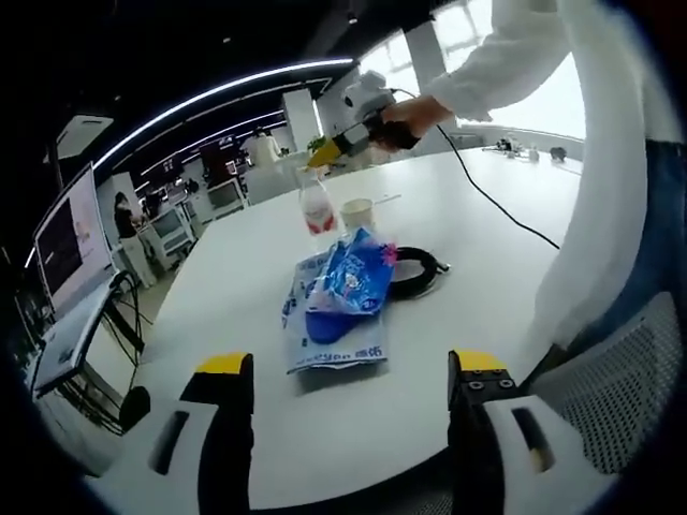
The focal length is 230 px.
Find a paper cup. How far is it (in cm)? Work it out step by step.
Location: (356, 212)
Opposite edges: (342, 217), (373, 214)
Size in pixels = √((373 - 342)² + (217 - 214)²) = 31 px
Actual size ≈ 5.5 cm
Depth = focal length × actual size / size in pixels = 230 × 5.5 / 31 = 40.8 cm
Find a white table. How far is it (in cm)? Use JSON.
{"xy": [236, 279], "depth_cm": 44.2}
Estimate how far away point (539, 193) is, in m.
0.50
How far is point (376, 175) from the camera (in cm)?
101.2
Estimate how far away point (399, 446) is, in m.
0.14
